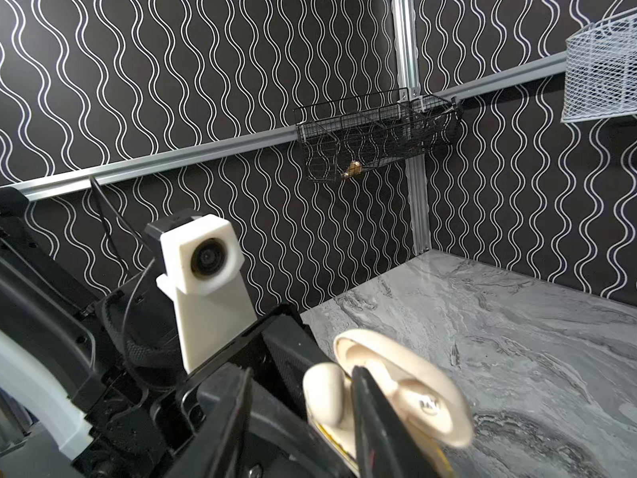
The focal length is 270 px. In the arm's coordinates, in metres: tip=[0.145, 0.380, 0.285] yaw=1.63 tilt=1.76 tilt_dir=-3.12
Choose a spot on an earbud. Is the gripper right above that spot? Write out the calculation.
Earbud: pixel (325, 375)
Going straight down, the gripper lands at: (305, 415)
Offset right in the image ≈ 0.010 m
Offset up in the image ≈ 0.002 m
Image right, in the arm's axes = (cos(yaw), sin(yaw)) = (cos(1.63), sin(1.63)) = (-0.059, 0.998)
Image up, in the arm's axes = (-sin(yaw), cos(yaw)) = (-0.998, -0.059)
Move = offset right · image right + offset up · image up = 0.010 · (-0.059, 0.998) + 0.002 · (-0.998, -0.059) = (-0.003, 0.010) m
Goal = tip + move = (0.145, 0.380) + (-0.003, 0.010) = (0.142, 0.390) m
Distance to move = √((-0.003)² + 0.010²) = 0.010 m
Lined up (within 0.02 m)? 0.010 < 0.02, so yes
